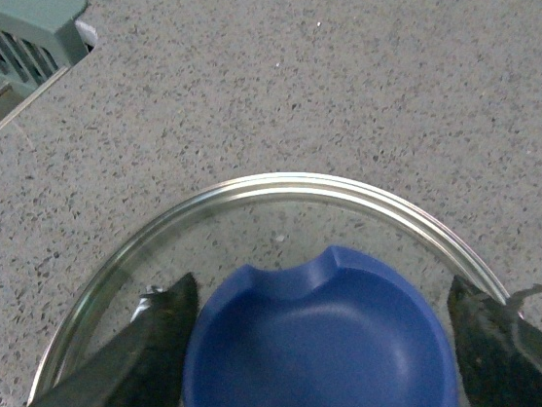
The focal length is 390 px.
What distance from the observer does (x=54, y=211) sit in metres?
0.164

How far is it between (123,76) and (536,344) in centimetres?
21.4

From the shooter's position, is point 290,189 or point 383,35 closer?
point 290,189

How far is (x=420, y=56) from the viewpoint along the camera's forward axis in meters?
0.223

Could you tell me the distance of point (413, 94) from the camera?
20.6cm

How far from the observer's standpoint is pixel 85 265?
0.494ft

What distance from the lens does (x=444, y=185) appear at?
0.567 feet

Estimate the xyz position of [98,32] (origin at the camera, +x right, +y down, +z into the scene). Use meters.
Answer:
(-0.101, -0.100, 0.232)

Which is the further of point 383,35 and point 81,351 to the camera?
point 383,35

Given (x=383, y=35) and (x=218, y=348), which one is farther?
(x=383, y=35)

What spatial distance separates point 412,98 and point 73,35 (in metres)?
0.201

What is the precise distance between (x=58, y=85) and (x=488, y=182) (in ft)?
0.722

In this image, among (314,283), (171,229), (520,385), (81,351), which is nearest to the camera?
(520,385)

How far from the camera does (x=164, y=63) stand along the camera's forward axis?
21.7 cm

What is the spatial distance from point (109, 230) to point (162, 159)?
41mm

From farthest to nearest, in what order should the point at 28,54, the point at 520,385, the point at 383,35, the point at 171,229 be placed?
1. the point at 28,54
2. the point at 383,35
3. the point at 171,229
4. the point at 520,385

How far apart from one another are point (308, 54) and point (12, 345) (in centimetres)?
19.5

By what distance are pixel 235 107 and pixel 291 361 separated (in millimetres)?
141

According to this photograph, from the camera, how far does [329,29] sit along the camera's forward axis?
23.6 cm

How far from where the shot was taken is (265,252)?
6.01 inches

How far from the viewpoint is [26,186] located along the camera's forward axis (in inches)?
6.77

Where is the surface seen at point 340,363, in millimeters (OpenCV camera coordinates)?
(15, 36, 85)

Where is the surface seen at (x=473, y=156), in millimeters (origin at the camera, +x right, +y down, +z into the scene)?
(97, -23, 183)
